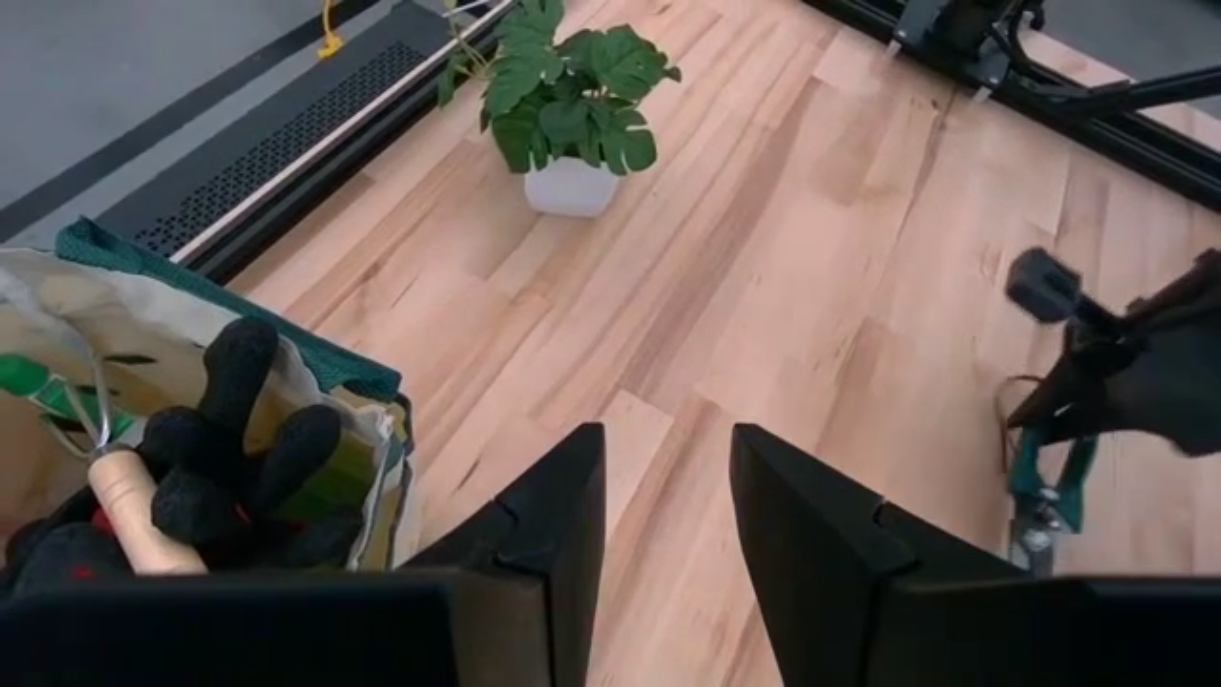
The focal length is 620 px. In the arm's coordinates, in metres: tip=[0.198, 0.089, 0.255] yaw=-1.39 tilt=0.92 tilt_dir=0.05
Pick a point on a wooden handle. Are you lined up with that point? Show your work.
Wooden handle: pixel (134, 516)
Going straight down, the gripper lands at: (552, 647)
Gap right in the image ≈ -0.156 m
Gap up in the image ≈ 0.022 m
Image right, in the arm's axes = (cos(yaw), sin(yaw)) = (cos(-1.39), sin(-1.39)) = (0.180, -0.984)
Image up, in the arm's axes = (-sin(yaw), cos(yaw)) = (0.984, 0.180)
Move = gap right × image right + gap up × image up = -0.156 × (0.180, -0.984) + 0.022 × (0.984, 0.180) = (-0.006, 0.157) m
Target = tip + move = (0.198, 0.089) + (-0.006, 0.157) = (0.192, 0.246) m
Distance to move = √((-0.006)² + 0.157²) = 0.157 m
Lined up (within 0.02 m)? 0.157 ≥ 0.02, so no
